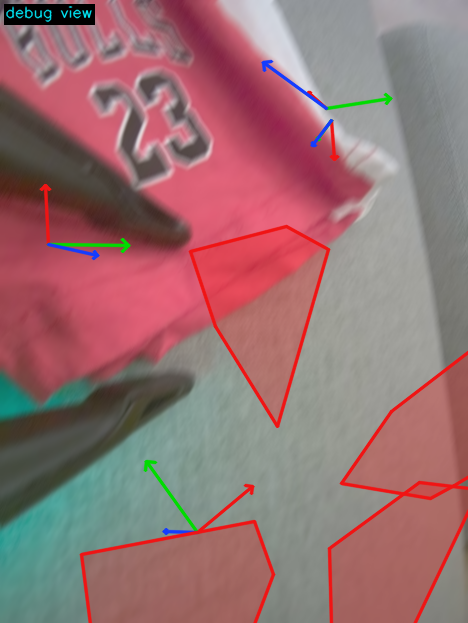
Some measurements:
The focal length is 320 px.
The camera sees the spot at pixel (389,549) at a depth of 15 cm.
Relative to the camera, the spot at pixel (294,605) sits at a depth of 12 cm.
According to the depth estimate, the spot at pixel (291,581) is 12 cm from the camera.
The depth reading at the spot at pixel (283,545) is 12 cm.
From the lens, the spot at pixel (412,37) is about 34 cm away.
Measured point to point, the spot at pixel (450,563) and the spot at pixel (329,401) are 13 cm apart.
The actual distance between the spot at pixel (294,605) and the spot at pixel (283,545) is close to 2 cm.
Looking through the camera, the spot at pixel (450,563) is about 17 cm away.
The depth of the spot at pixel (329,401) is 13 cm.
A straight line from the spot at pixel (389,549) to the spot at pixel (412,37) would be 47 cm long.
